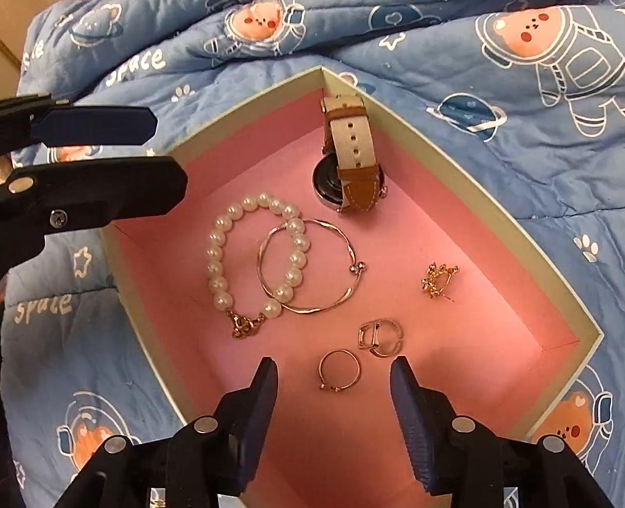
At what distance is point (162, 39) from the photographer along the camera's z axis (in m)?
0.217

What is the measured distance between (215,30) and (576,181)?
289 millimetres

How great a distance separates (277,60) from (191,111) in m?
0.081

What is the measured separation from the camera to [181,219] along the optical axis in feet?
0.597

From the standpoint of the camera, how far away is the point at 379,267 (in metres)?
0.158

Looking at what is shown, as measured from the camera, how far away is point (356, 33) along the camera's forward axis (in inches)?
7.80

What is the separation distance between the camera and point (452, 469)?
56 mm

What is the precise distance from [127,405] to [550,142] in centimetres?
30.1

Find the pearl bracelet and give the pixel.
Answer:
[251,259]

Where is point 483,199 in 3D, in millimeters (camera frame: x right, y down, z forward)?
(72, -24, 118)

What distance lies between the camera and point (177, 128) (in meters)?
0.208

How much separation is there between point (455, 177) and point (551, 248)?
85 mm

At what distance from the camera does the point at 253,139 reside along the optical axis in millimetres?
176

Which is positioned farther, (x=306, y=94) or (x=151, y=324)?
(x=306, y=94)

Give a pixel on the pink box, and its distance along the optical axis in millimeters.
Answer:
(565, 306), 101 millimeters

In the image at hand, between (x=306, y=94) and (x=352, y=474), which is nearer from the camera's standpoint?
(x=352, y=474)

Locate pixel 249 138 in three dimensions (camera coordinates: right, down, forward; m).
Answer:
(-0.037, -0.067, 0.172)

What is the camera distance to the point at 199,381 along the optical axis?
12.7cm
